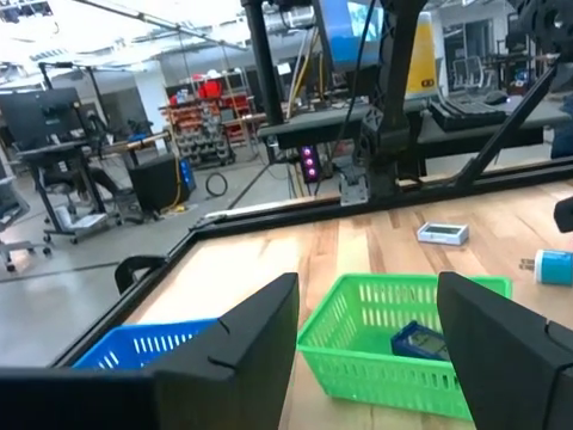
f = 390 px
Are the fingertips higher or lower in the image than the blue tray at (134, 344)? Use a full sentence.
The fingertips are higher in the image.
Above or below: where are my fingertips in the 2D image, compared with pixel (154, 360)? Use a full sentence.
The fingertips appear above pixel (154, 360) in the 2D image.
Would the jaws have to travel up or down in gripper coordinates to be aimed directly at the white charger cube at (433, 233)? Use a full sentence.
To aim directly at the white charger cube at (433, 233), the end effector must shift, in its own frame, down.
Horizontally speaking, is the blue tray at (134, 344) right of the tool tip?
no
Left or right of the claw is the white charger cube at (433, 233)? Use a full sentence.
In the photo, the white charger cube at (433, 233) is found to the right of the gripper.
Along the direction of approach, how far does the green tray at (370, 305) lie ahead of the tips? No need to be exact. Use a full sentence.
The forward offset of the green tray at (370, 305) from the gripper's fingertips along the approach axis is 22 cm.
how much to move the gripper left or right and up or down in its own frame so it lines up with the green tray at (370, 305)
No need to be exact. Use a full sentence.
The in-plane displacement from the gripper axis to the green tray at (370, 305) amounts to 2 cm to the right and 15 cm down.
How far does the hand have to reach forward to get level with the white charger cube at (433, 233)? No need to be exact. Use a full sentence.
The approach-axis offset between the TCP and the white charger cube at (433, 233) is 40 cm.
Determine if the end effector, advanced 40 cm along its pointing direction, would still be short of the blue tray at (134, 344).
no
